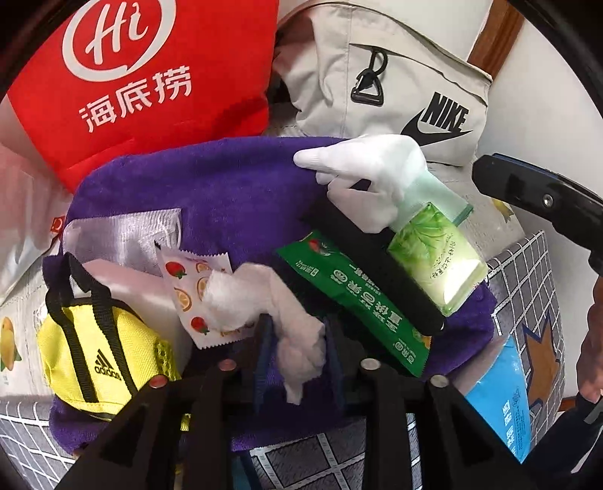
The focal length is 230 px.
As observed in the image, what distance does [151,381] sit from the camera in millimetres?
63

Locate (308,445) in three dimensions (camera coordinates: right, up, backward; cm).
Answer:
(0.7, -12.4, -12.0)

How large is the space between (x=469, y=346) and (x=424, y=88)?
246 millimetres

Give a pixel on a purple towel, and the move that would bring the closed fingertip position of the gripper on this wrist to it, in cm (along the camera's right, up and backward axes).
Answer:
(234,181), offset (-5.4, 10.3, -5.4)

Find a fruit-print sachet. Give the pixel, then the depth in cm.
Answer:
(189,287), 10.8 cm

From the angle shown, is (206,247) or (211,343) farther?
(206,247)

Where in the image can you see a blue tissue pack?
(504, 406)

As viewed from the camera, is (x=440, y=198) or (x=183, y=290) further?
(x=440, y=198)

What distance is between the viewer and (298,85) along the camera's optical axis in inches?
7.08

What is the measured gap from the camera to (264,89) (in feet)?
0.513

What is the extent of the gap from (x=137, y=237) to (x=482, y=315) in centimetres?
28.2

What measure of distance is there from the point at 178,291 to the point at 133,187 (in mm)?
123

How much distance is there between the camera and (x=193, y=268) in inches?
4.73

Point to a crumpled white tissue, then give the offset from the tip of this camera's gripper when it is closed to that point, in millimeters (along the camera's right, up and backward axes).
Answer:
(294, 331), offset (-1, -1, 14)

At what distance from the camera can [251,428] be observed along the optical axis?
9.8 centimetres

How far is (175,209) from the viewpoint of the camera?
0.163m

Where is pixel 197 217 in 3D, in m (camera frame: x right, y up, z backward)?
(-0.078, 0.035, -0.168)

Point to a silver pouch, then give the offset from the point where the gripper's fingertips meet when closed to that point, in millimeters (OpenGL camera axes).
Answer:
(125, 236), offset (-130, 54, -9)

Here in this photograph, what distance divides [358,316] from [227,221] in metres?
0.117

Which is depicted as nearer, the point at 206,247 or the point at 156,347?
the point at 156,347

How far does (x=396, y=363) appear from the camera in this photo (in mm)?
127

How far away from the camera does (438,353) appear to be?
134 mm
